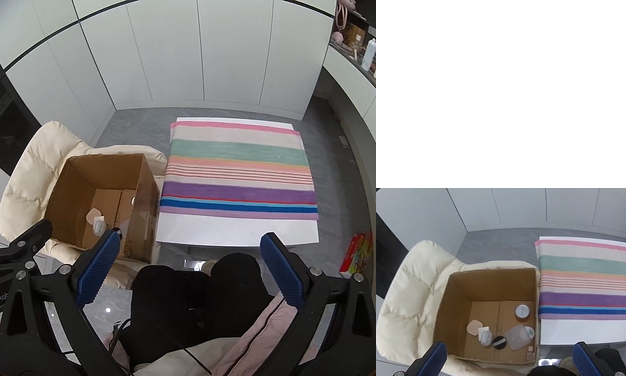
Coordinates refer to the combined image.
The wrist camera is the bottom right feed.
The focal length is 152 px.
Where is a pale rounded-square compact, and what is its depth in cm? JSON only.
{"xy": [518, 337], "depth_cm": 54.3}
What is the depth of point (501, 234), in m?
1.461
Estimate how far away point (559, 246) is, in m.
0.690
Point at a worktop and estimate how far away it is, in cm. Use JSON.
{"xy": [597, 333], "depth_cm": 49.0}
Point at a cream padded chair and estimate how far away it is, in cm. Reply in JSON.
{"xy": [411, 301], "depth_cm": 49.7}
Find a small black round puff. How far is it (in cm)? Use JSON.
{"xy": [498, 342], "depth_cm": 55.6}
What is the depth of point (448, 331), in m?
0.495
